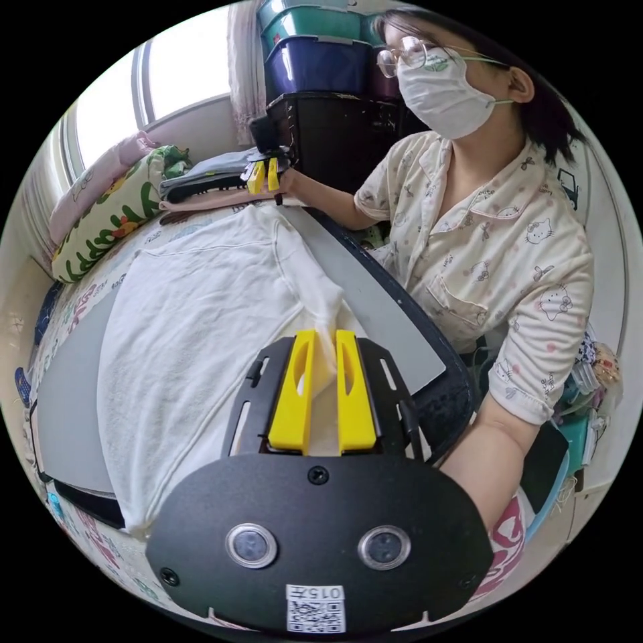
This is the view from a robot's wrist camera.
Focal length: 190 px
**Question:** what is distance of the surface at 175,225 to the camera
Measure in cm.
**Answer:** About 61.5 cm

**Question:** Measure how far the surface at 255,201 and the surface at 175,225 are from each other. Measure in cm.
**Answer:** About 39.3 cm

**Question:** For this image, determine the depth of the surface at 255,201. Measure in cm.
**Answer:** About 62.9 cm

